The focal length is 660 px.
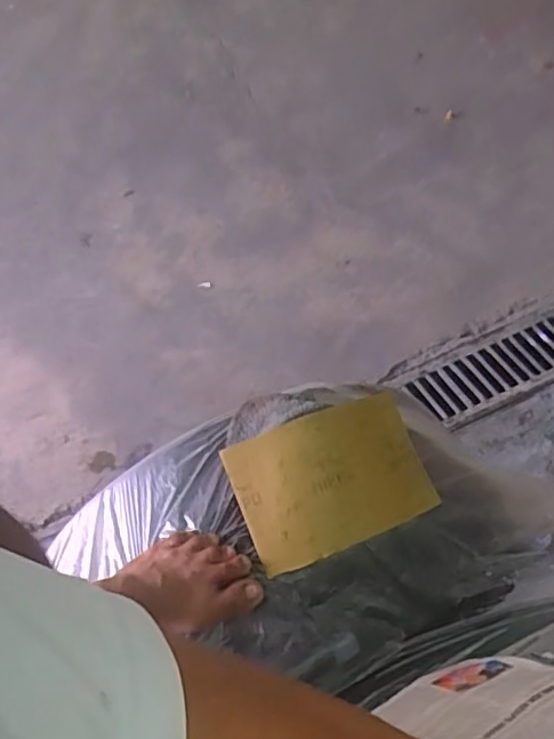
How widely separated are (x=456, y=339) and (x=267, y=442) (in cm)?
184.3

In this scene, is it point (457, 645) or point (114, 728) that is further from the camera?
point (457, 645)

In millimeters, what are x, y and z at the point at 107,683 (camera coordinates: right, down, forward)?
(-44, 82, 167)

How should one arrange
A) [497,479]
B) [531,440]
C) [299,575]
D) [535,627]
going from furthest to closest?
[531,440] → [497,479] → [299,575] → [535,627]

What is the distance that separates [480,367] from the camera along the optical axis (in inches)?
91.73

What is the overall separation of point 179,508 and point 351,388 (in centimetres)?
27.3

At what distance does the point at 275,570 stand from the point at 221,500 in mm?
103

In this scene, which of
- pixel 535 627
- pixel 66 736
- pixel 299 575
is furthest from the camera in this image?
pixel 299 575

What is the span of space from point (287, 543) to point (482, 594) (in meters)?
0.224

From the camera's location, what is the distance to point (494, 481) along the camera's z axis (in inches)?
32.05

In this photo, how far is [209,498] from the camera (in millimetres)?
716

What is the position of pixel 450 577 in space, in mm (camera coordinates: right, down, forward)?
(191, 229, 719)

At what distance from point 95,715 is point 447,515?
24.71 inches

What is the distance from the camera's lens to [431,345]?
7.829 ft

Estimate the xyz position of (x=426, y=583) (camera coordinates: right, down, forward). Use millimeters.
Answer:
(160, 228, 697)

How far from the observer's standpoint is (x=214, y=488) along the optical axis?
0.719m

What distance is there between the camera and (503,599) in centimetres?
67.9

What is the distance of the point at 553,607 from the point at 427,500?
0.168 meters

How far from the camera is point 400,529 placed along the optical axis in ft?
2.261

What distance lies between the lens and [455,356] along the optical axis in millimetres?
2374

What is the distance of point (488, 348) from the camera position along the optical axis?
2.395m

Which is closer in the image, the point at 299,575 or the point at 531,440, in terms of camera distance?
the point at 299,575

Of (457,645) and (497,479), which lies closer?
(457,645)
